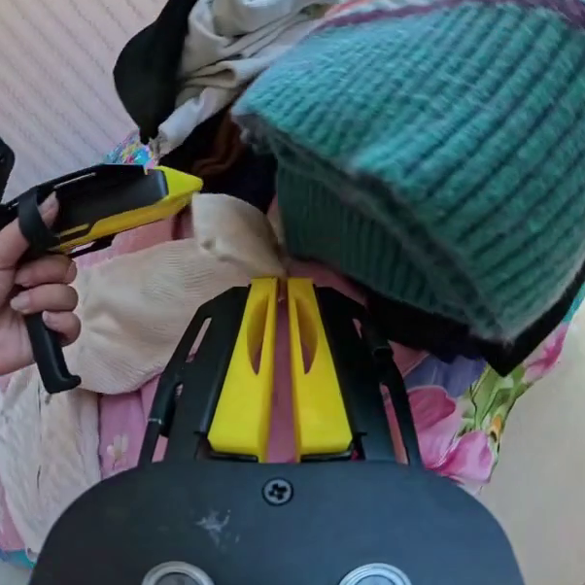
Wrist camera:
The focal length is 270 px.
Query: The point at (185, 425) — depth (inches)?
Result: 2.4
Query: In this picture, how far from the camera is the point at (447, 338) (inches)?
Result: 6.4
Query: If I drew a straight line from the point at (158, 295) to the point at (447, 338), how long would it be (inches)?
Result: 11.8
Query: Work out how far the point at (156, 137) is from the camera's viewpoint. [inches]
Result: 10.1
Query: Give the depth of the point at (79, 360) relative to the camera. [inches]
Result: 12.2
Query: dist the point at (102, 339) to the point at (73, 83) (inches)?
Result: 66.0
